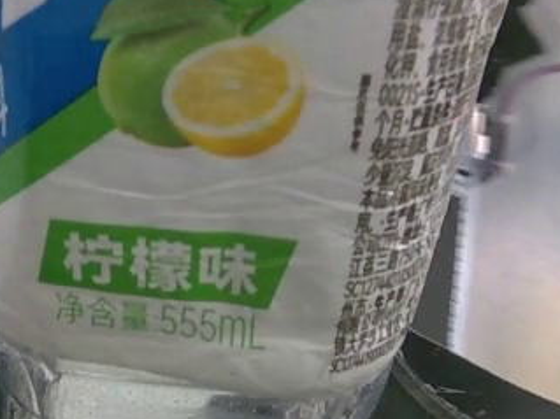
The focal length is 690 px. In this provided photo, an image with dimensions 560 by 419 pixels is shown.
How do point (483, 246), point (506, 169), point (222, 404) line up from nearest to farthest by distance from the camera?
point (222, 404)
point (483, 246)
point (506, 169)

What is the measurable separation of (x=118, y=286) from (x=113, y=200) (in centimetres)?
1.1

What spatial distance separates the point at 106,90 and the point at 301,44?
0.064 ft

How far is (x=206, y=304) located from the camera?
7.8cm

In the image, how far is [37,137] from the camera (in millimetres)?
69

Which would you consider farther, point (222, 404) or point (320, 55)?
point (222, 404)

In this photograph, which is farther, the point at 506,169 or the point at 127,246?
the point at 506,169

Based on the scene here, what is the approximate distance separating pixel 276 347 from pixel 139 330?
1.6 centimetres

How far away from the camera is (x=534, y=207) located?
0.580 metres

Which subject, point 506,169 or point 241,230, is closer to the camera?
point 241,230

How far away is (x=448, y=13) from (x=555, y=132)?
1.980ft

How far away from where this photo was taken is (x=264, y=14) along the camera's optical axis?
0.063m

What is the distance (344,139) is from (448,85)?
12mm

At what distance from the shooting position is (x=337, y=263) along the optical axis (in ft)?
0.253

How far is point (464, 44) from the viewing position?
70 mm

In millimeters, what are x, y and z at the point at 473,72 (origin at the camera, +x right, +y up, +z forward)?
(20, 14, 74)

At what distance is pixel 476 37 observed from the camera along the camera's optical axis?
71mm

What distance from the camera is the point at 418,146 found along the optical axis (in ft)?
0.241

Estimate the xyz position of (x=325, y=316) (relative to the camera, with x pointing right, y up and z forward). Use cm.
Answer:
(0.5, -1.2, 8.0)

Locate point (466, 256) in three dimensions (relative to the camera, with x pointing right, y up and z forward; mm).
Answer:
(136, -35, 529)

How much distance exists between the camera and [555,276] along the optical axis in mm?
561

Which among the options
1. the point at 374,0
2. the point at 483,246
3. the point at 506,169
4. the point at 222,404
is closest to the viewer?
the point at 374,0

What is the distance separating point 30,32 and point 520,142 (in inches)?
22.99
